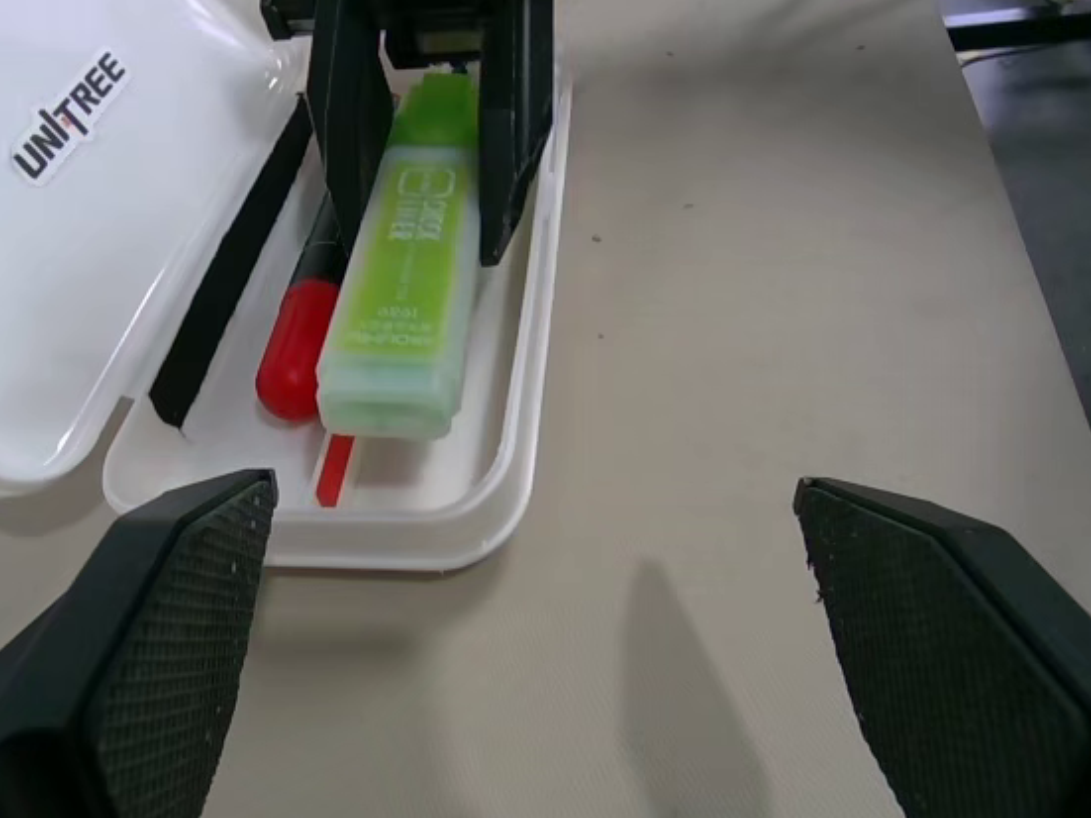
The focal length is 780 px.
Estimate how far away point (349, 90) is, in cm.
17.7
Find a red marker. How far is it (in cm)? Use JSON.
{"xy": [297, 339], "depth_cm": 16.9}
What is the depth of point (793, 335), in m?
0.169
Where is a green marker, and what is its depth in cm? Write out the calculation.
Pixel: (400, 294)
Endpoints: (355, 248), (479, 266)
Size in the image = √((479 − 355)² + (266 − 248)²) = 125 px
Actual size ≈ 2.5 cm
Depth = focal length × actual size ÷ size in the image = 780 × 2.5 ÷ 125 = 15.6 cm
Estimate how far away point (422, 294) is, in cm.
14.9
